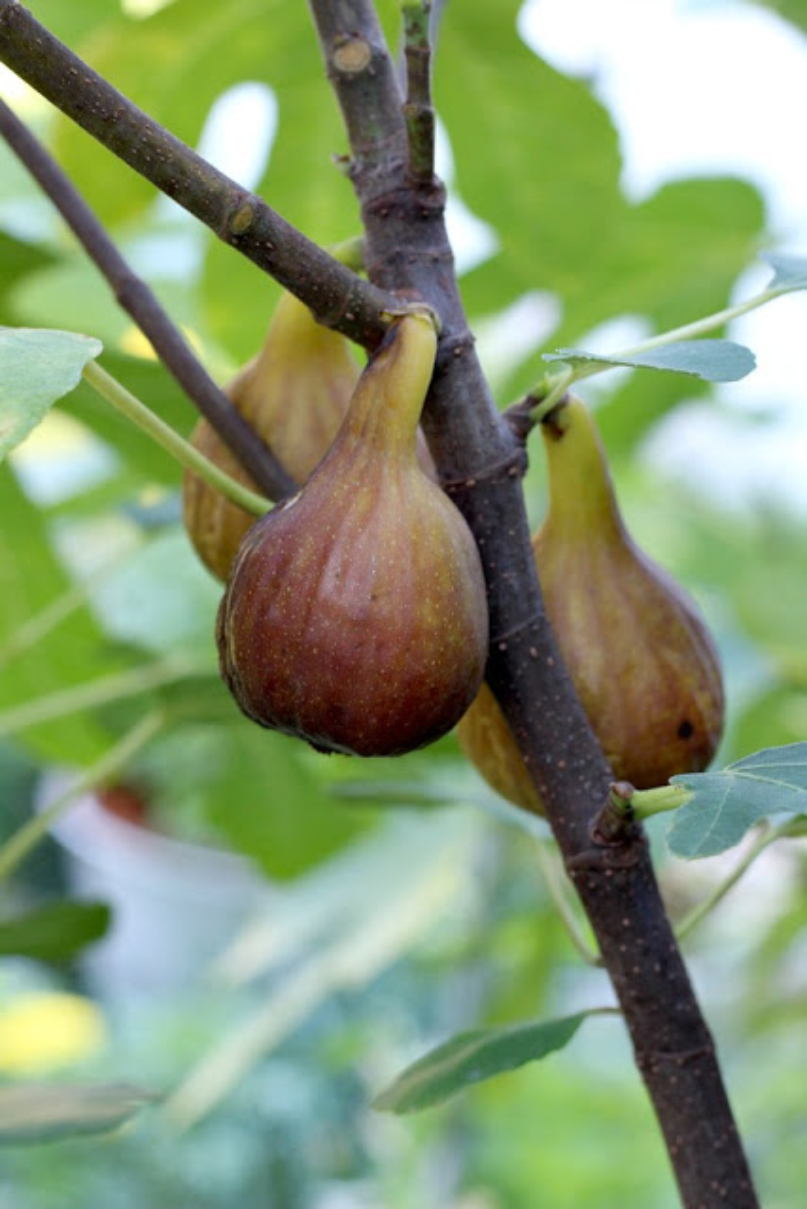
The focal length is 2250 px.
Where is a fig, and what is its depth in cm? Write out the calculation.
Position in the image: (361, 584)
Edges: (335, 750), (407, 316)
Size in pixels = √((407 - 335)² + (750 - 316)²) = 440 px
Actual size ≈ 7.3 cm
Depth = focal length · actual size / size in pixels = 2250 · 7.3 / 440 = 37.3 cm
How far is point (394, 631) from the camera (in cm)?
36.8
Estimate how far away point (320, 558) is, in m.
0.372
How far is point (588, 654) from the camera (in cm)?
42.5
